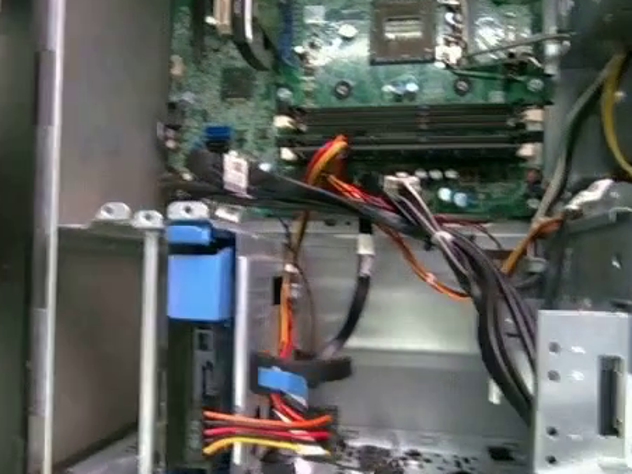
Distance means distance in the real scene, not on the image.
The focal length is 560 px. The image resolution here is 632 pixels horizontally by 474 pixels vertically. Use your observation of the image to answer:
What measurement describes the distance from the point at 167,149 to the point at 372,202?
0.510 ft

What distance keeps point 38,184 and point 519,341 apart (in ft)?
0.72

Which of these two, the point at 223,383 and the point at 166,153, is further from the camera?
the point at 166,153

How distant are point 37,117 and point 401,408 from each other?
0.891 ft

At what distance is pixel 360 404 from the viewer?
36.7 cm

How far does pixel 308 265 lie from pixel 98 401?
15.7 cm

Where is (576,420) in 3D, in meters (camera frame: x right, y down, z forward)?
(0.092, 0.065, 0.196)

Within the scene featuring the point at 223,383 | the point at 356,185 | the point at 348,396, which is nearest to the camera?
the point at 223,383

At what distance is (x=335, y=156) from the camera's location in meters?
0.30

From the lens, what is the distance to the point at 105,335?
30.7cm

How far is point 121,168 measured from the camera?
323mm

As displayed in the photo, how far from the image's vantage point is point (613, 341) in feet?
0.64

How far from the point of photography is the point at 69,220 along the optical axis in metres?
0.27

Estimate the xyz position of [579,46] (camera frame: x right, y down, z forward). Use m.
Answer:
(0.148, -0.107, 0.321)

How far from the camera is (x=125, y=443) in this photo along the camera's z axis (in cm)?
28.7

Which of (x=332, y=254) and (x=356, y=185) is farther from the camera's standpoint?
(x=332, y=254)

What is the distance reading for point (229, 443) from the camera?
22.2 centimetres

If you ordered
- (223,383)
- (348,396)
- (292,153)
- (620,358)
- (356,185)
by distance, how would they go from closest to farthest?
(620,358), (223,383), (356,185), (292,153), (348,396)

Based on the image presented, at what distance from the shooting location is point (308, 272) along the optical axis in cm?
37.7

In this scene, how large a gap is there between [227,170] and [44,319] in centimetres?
12.0

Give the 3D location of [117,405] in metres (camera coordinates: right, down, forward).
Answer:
(-0.116, 0.098, 0.315)

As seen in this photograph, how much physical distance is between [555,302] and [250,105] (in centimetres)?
22.5
